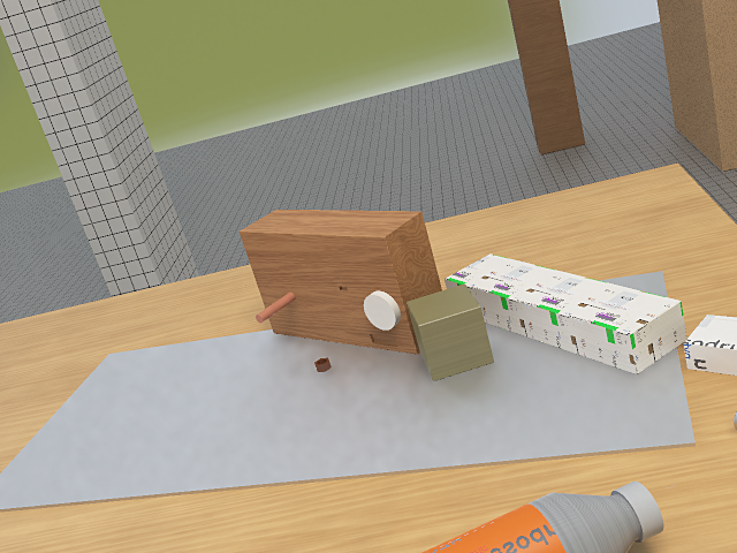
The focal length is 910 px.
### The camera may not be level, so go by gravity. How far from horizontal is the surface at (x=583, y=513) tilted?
34°

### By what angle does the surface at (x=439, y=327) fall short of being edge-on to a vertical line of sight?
0°

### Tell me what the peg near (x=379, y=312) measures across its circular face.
3.4 centimetres

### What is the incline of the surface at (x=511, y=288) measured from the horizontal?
0°

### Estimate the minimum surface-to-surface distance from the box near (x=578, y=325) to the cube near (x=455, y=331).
2.0 centimetres

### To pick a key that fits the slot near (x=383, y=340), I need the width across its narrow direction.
0.9 centimetres

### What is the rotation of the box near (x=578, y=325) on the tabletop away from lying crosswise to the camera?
56°

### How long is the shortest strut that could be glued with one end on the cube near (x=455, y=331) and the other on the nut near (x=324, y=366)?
8.2 centimetres

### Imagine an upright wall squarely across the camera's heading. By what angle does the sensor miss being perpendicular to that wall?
68°

